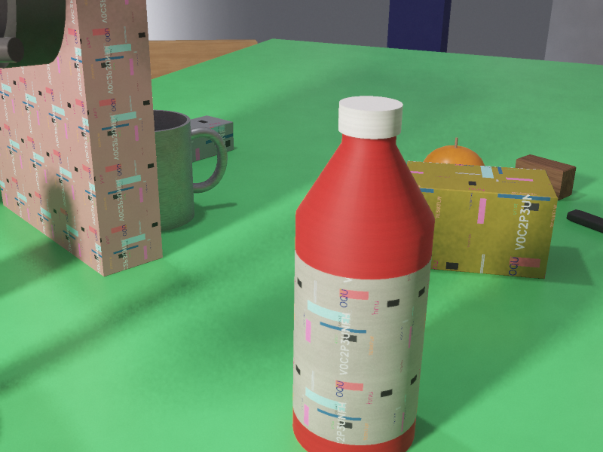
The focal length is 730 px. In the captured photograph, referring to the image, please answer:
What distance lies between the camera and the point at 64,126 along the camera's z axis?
22.19 inches

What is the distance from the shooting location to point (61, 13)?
14.19 inches

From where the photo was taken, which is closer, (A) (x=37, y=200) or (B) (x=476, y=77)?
(A) (x=37, y=200)

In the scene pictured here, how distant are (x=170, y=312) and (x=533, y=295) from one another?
0.277m

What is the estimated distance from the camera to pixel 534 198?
1.855 feet

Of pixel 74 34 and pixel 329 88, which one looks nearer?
pixel 74 34

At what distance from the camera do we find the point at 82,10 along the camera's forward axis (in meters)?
0.503

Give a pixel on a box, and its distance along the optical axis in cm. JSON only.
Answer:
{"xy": [488, 218], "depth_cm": 57.8}

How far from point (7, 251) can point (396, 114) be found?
0.417 meters

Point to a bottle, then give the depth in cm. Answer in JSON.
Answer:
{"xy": [361, 290], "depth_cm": 34.3}

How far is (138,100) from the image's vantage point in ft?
1.816

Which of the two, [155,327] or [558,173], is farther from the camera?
[558,173]

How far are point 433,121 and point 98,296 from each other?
63.2cm

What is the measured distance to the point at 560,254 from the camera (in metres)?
0.635

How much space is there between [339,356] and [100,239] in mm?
278

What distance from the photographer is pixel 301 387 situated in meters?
0.386

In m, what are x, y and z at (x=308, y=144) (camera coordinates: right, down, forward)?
(0.009, -0.104, 0.930)

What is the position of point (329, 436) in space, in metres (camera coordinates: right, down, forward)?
(0.014, 0.110, 0.381)

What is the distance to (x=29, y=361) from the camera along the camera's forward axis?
47.1cm
